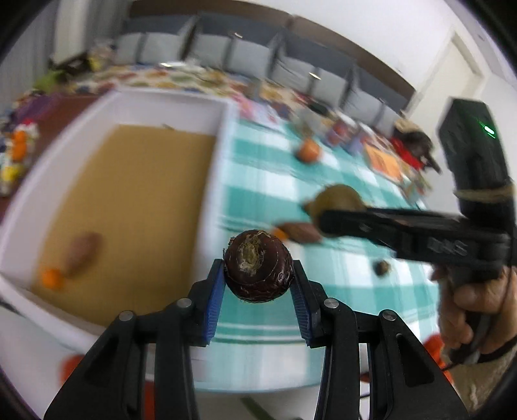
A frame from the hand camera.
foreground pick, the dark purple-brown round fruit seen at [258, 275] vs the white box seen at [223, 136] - The dark purple-brown round fruit.
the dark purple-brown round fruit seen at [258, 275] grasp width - 1.5 in.
